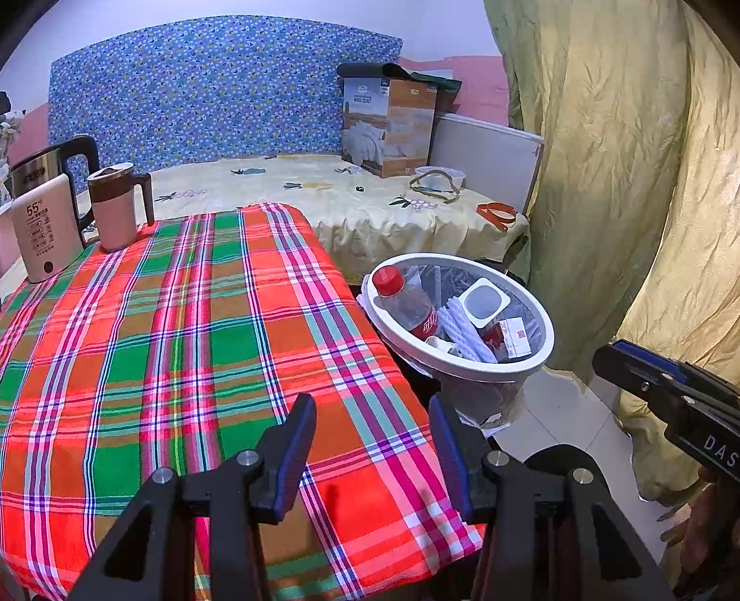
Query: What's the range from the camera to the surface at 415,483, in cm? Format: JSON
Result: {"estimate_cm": 16.6}
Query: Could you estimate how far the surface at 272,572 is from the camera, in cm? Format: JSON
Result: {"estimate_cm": 10.3}
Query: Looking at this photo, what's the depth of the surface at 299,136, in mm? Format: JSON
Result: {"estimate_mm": 1404}
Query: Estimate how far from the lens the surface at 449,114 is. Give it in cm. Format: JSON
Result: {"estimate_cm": 128.5}
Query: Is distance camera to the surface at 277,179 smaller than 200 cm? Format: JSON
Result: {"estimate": true}
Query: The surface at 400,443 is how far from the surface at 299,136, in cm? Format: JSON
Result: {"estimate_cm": 161.2}
